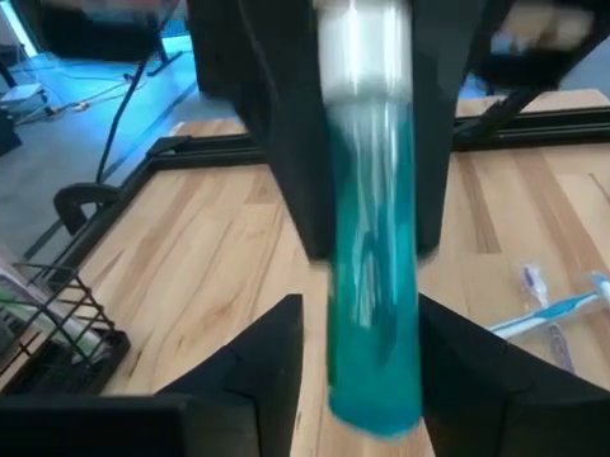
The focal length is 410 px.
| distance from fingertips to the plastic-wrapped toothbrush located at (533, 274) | 0.330 m |
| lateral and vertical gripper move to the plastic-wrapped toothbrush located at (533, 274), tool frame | 0.187 m to the right / 0.111 m down |
